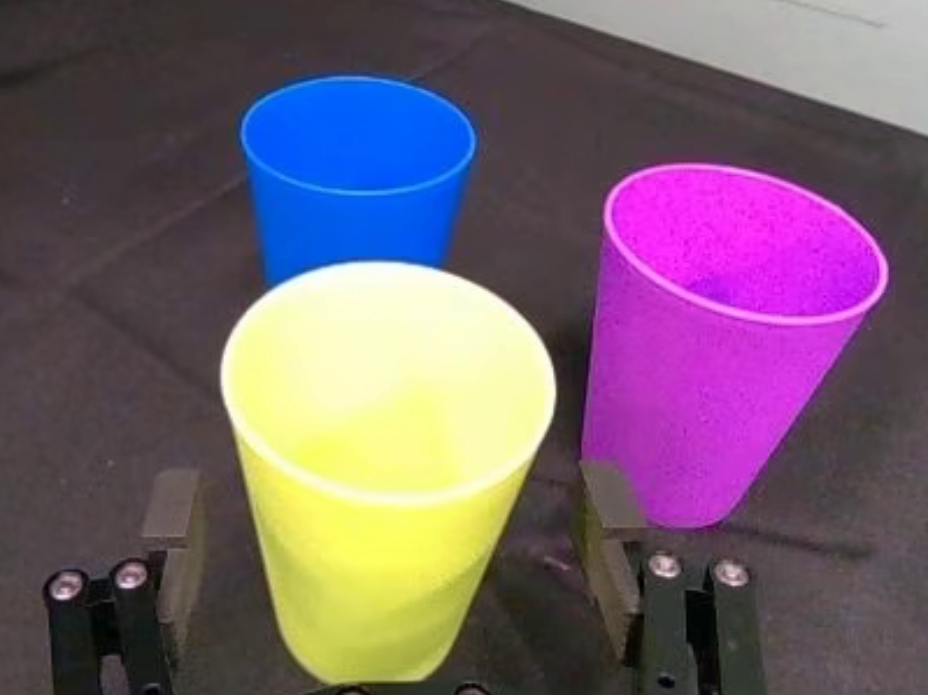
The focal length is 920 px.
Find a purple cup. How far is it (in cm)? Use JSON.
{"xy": [743, 280], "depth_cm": 25.0}
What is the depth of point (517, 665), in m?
0.211
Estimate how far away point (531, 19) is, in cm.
52.0
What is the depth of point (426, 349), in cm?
20.0
